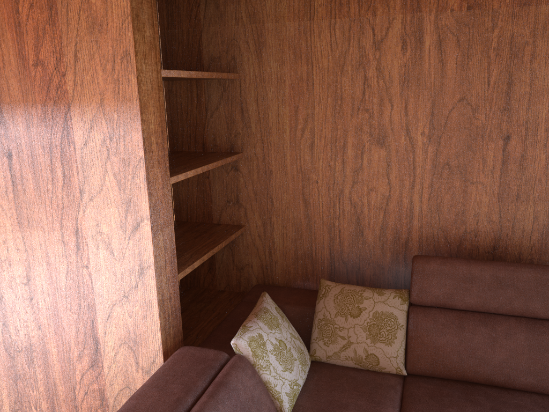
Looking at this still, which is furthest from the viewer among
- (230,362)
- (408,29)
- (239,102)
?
(239,102)

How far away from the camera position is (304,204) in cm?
234

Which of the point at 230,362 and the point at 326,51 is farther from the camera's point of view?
the point at 326,51

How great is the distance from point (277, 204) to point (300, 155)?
27 centimetres

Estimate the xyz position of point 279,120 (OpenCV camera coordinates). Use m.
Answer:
(-0.01, -0.42, 2.27)

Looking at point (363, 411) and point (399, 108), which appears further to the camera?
point (399, 108)

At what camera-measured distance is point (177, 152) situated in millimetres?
2421

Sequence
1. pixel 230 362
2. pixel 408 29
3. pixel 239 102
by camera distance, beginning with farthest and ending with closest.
pixel 239 102 > pixel 408 29 > pixel 230 362

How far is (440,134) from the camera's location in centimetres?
207

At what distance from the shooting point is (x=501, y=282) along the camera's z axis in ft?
6.28

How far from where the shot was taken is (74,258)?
177cm

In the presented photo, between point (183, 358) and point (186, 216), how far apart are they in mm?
1031

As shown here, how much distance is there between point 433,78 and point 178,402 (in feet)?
5.24

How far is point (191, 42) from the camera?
231 centimetres

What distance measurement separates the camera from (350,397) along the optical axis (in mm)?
1817

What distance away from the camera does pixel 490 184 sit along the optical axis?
2.05 metres

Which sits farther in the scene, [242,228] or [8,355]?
[242,228]

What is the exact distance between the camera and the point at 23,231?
1.81 meters

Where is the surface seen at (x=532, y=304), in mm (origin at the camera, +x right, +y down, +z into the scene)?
(990, 378, 1880)

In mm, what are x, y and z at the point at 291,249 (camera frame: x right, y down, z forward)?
(46, 206, 2417)

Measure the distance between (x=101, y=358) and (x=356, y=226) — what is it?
49.1 inches

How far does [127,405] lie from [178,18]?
1.75 m

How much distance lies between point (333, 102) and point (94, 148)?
107cm
